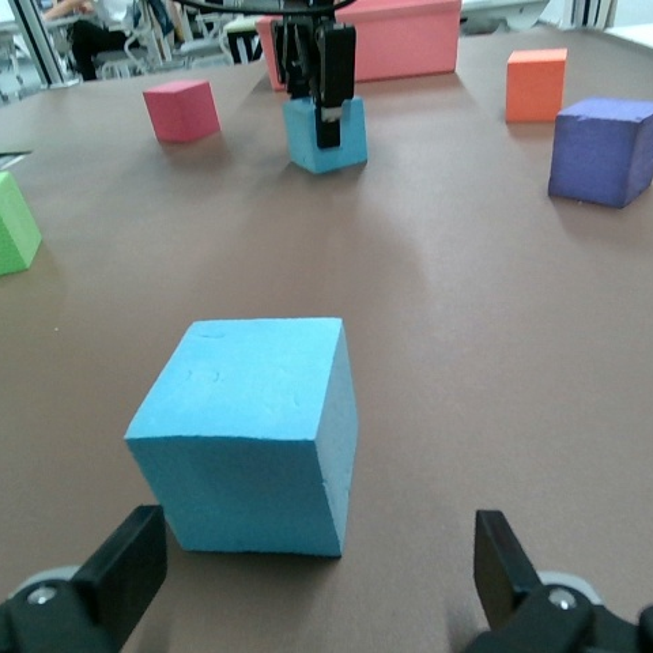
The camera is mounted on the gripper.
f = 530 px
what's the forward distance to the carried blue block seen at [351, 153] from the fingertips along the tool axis roughly 0.385 metres
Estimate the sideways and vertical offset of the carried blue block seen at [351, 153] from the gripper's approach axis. right: 0.006 metres, then up: 0.192 metres
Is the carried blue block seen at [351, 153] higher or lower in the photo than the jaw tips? higher
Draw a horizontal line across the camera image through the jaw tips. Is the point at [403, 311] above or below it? above
